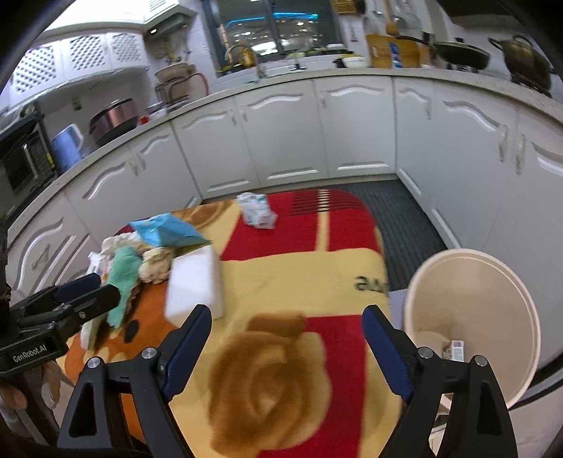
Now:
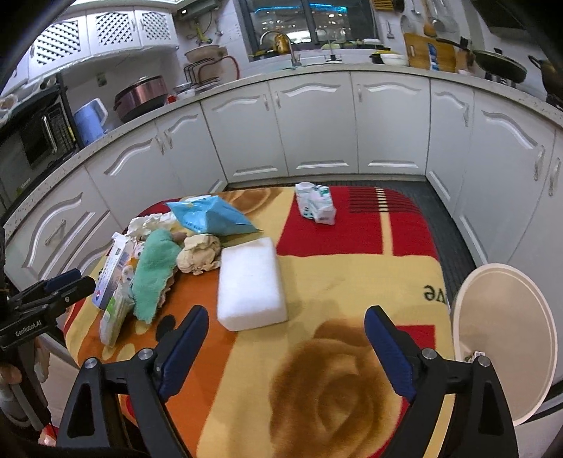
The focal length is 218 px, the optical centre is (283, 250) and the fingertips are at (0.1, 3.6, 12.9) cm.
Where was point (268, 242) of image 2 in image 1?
[208, 250]
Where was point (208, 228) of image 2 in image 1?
[162, 242]
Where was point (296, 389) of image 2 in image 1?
[231, 377]
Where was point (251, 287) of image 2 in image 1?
[191, 289]
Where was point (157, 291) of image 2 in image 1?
[124, 300]
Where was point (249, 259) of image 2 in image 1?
[192, 266]
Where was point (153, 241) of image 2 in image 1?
[120, 257]
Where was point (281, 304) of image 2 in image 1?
[216, 302]
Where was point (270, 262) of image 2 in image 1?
[208, 267]
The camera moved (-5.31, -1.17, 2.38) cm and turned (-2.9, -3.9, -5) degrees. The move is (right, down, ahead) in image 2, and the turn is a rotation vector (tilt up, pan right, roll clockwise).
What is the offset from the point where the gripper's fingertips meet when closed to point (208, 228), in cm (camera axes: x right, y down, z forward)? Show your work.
Same point in image 1: (162, 242)
Lens distortion: too large to triangulate
Depth ≈ 23.4 cm
Right of the camera ≈ -8.4 cm
Down from the camera ≈ -2.4 cm
From the fingertips = (right, down, depth) - fingertips = (-8.4, -2.4, 23.4) - (0.1, 3.6, 12.9) = (-8.5, -6.0, 10.5) cm
Between the fingers? no
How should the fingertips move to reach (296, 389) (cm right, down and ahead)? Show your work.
Same point in image 1: (231, 377)
Lens distortion: too large to triangulate
Depth ≈ 14.3 cm
Right of the camera ≈ 1.1 cm
Down from the camera ≈ 10.7 cm
From the fingertips = (right, down, depth) - fingertips = (1.1, 10.7, 14.3) - (0.1, 3.6, 12.9) = (1.0, 7.1, 1.4) cm
Between the fingers? no
